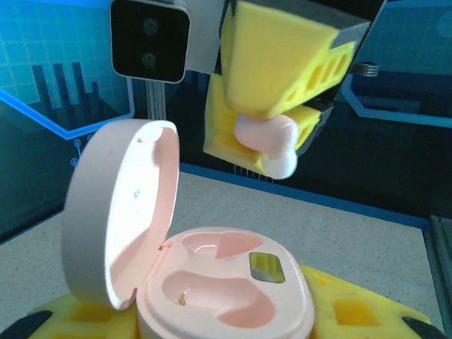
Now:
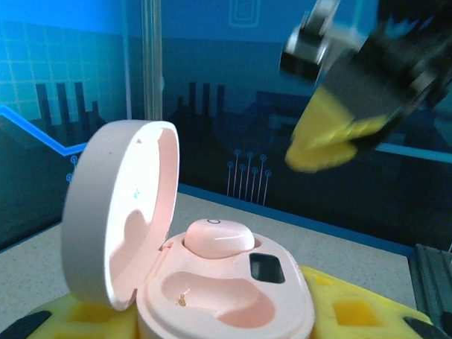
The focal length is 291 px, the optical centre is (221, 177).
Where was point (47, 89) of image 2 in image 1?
[44, 70]
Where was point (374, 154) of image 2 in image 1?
[386, 125]
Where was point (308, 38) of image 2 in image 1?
moved
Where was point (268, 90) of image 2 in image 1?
hidden
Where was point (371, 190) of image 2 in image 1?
[384, 162]
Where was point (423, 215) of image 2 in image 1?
[438, 186]
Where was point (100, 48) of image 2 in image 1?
[95, 24]
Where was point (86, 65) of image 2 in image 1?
[82, 44]
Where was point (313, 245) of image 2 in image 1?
[324, 220]
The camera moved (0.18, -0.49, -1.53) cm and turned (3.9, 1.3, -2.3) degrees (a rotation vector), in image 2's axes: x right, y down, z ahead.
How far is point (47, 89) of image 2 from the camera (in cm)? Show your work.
Same point in image 1: (44, 70)
Lens distortion: small
Corrected for the turn = (44, 70) rotated by (-3.9, -1.3, 2.3) degrees = (43, 84)
Shift in y = 84 - 89 = -5 px, too small to triangulate
Depth by eye ≈ 57.9 cm
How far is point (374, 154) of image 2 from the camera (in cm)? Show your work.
Same point in image 1: (386, 125)
Lens distortion: small
Corrected for the turn = (386, 125) rotated by (-3.9, -1.3, 2.3) degrees = (377, 152)
Shift in x = 377 - 374 = 3 px, too small to triangulate
Depth by eye ≈ 63.1 cm
